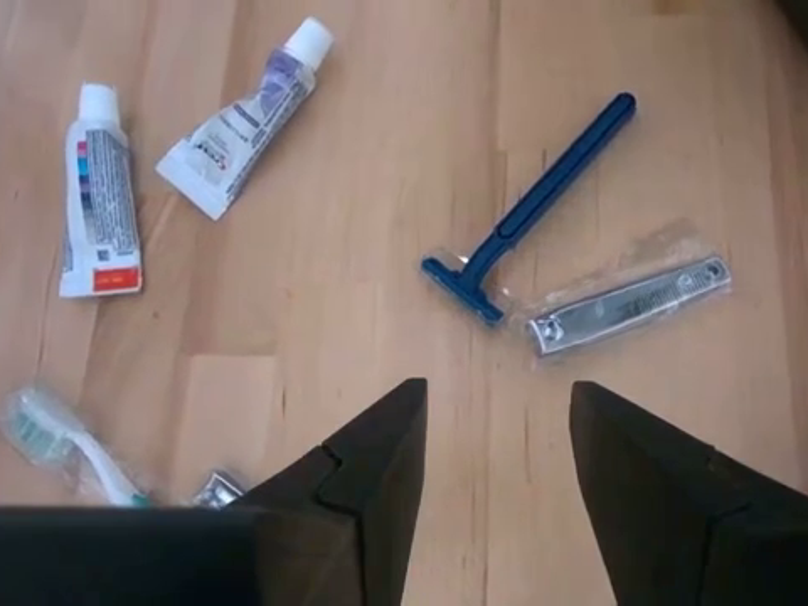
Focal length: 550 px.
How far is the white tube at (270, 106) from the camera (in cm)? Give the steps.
True span: about 9.4 cm
Edge pixels: (183, 194), (327, 50)
Span in pixels = sqrt((327 - 183)^2 + (194 - 50)^2) = 204 px
Depth = focal length * true span / span in pixels = 550 * 9.4 / 204 = 25.3 cm
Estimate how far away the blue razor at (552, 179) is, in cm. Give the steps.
True span: about 11.0 cm
Edge pixels: (456, 296), (625, 92)
Span in pixels = sqrt((625 - 456)^2 + (296 - 92)^2) = 265 px
Depth = focal length * true span / span in pixels = 550 * 11.0 / 265 = 22.8 cm
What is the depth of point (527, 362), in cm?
21.4
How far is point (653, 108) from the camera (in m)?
0.232
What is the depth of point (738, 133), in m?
0.223
